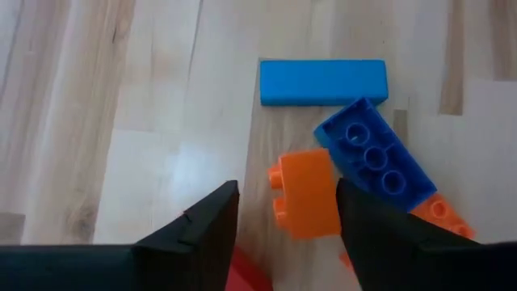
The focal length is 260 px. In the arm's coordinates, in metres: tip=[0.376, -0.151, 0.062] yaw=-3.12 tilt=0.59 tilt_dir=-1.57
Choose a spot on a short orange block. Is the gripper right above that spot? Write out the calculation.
Short orange block: at (305, 193)
Where the gripper would land: (285, 193)
Offset right in the image ~ 0.007 m
Offset up in the image ~ -0.001 m
Image right, in the arm's axes = (cos(yaw), sin(yaw)) = (cos(-3.12), sin(-3.12)) = (-1.000, -0.022)
Image up, in the arm's axes = (-sin(yaw), cos(yaw)) = (0.022, -1.000)
Move = offset right * image right + offset up * image up = 0.007 * (-1.000, -0.022) + (-0.001) * (0.022, -1.000) = (-0.007, 0.001) m
New position = tip + move = (0.376, -0.151) + (-0.007, 0.001) = (0.369, -0.150) m
Length of the move = sqrt((-0.007)**2 + 0.001**2) = 0.007 m
Lined up (within 0.02 m)? 0.007 < 0.02, so yes
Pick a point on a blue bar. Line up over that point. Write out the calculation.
Blue bar: at (323, 81)
Where the gripper would land: (285, 193)
Offset right in the image ~ 0.027 m
Offset up in the image ~ 0.066 m
Image right, in the arm's axes = (cos(yaw), sin(yaw)) = (cos(-3.12), sin(-3.12)) = (-1.000, -0.022)
Image up, in the arm's axes = (-sin(yaw), cos(yaw)) = (0.022, -1.000)
Move = offset right * image right + offset up * image up = 0.027 * (-1.000, -0.022) + 0.066 * (0.022, -1.000) = (-0.026, -0.067) m
New position = tip + move = (0.376, -0.151) + (-0.026, -0.067) = (0.350, -0.218) m
Length of the move = sqrt((-0.026)**2 + (-0.067)**2) = 0.072 m
Lined up to begin with (within 0.02 m)? 0.072 >= 0.02, so no
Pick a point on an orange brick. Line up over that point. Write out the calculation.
Orange brick: at (440, 214)
Where the gripper would land: (285, 193)
Offset right in the image ~ 0.086 m
Offset up in the image ~ -0.010 m
Image right, in the arm's axes = (cos(yaw), sin(yaw)) = (cos(-3.12), sin(-3.12)) = (-1.000, -0.022)
Image up, in the arm's axes = (-sin(yaw), cos(yaw)) = (0.022, -1.000)
Move = offset right * image right + offset up * image up = 0.086 * (-1.000, -0.022) + (-0.010) * (0.022, -1.000) = (-0.086, 0.008) m
New position = tip + move = (0.376, -0.151) + (-0.086, 0.008) = (0.290, -0.143) m
Length of the move = sqrt((-0.086)**2 + 0.008**2) = 0.086 m
Lined up to begin with (within 0.02 m)? 0.086 >= 0.02, so no
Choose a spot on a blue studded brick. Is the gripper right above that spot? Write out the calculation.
Blue studded brick: at (376, 158)
Where the gripper would land: (285, 193)
Offset right in the image ~ 0.052 m
Offset up in the image ~ 0.020 m
Image right, in the arm's axes = (cos(yaw), sin(yaw)) = (cos(-3.12), sin(-3.12)) = (-1.000, -0.022)
Image up, in the arm's axes = (-sin(yaw), cos(yaw)) = (0.022, -1.000)
Move = offset right * image right + offset up * image up = 0.052 * (-1.000, -0.022) + 0.020 * (0.022, -1.000) = (-0.052, -0.021) m
New position = tip + move = (0.376, -0.151) + (-0.052, -0.021) = (0.324, -0.172) m
Length of the move = sqrt((-0.052)**2 + (-0.021)**2) = 0.056 m
Lined up (within 0.02 m)? 0.056 >= 0.02, so no
